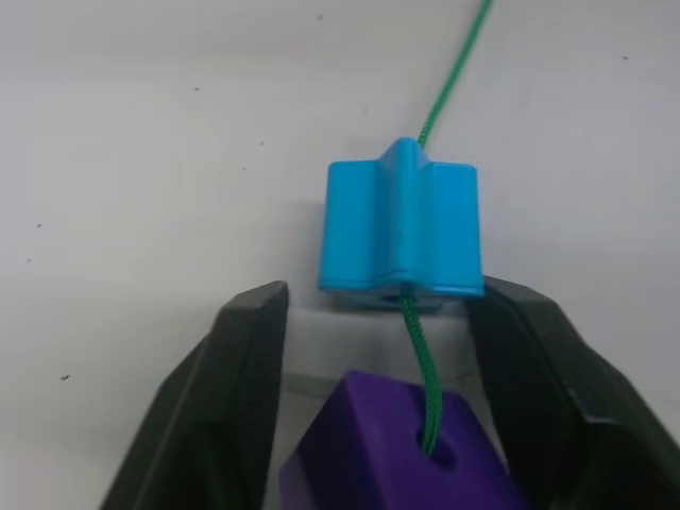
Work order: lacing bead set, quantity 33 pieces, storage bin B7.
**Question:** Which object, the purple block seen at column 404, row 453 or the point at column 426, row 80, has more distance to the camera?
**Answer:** point at column 426, row 80

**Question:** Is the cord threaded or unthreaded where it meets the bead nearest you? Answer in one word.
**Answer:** Threaded

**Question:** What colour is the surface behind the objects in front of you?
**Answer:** The surface is white with a few dark specks.

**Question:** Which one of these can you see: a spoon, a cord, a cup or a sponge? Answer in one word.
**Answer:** Cord

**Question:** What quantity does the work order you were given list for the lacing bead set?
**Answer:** 33 pieces

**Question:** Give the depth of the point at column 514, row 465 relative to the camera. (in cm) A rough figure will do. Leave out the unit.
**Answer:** 7

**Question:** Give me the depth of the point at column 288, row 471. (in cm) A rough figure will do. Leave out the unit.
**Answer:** 9

